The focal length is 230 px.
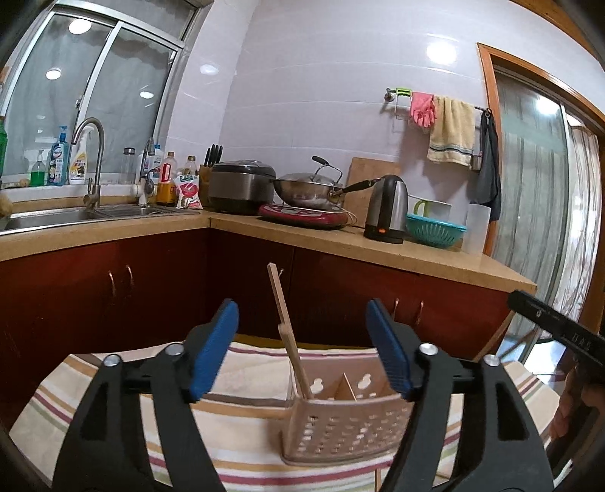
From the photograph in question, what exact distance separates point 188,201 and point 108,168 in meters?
0.60

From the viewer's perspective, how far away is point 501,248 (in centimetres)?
103.7

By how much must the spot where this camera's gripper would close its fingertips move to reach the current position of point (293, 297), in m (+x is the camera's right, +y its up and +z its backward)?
(-0.030, -0.132, -0.595)

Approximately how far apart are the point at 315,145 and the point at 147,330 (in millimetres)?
1178

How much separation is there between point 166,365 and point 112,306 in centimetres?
64.4

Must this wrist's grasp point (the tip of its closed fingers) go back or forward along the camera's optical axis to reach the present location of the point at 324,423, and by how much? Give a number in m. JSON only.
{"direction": "forward", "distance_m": 0.035}

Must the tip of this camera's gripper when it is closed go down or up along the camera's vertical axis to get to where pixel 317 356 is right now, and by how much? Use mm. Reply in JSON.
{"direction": "down", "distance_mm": 79}

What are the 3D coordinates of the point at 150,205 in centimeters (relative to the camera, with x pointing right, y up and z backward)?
(-75.7, 19.4, -96.7)

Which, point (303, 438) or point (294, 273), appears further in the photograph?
point (294, 273)

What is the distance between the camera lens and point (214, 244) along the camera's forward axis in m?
0.83

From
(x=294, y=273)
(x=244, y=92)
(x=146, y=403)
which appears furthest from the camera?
(x=244, y=92)

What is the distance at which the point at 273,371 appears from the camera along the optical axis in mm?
379

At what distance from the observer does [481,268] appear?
1.803 feet

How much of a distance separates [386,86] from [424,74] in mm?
249

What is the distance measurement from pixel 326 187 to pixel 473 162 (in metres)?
0.75

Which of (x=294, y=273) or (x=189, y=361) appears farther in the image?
(x=294, y=273)

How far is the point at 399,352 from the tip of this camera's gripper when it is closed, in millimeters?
68

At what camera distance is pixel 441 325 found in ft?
1.84

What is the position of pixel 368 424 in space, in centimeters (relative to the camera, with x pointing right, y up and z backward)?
(6.4, -17.7, -17.3)

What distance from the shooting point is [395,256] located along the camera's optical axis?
585mm

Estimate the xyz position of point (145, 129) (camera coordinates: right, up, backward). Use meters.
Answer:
(-0.965, 0.704, -1.057)

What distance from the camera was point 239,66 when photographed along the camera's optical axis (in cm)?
133.5

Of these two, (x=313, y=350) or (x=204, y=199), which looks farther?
(x=204, y=199)

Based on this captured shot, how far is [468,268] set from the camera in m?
0.52

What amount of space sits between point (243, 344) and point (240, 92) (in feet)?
5.25

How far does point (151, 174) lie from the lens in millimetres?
925

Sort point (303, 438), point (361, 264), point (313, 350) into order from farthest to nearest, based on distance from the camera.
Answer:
point (361, 264), point (313, 350), point (303, 438)
